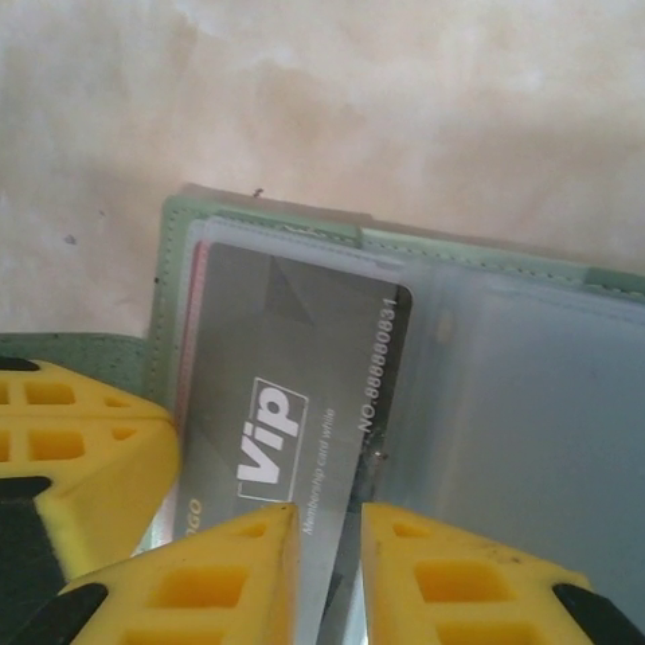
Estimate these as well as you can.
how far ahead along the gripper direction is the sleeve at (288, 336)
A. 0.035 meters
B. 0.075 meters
A
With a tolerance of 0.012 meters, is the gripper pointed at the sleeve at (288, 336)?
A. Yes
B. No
B
